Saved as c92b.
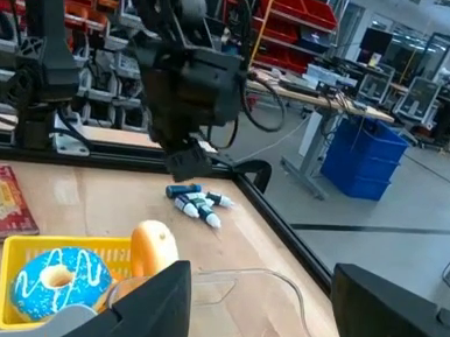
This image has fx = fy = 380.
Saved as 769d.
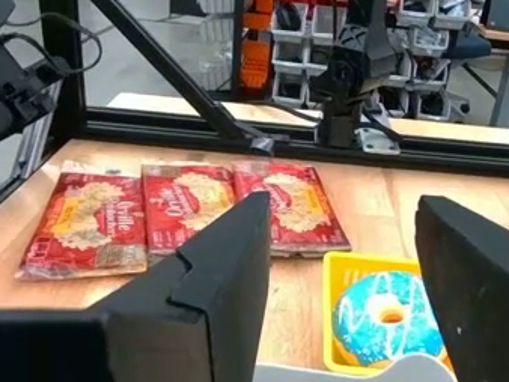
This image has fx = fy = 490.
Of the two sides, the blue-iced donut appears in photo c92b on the left.
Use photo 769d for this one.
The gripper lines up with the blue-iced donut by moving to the right.
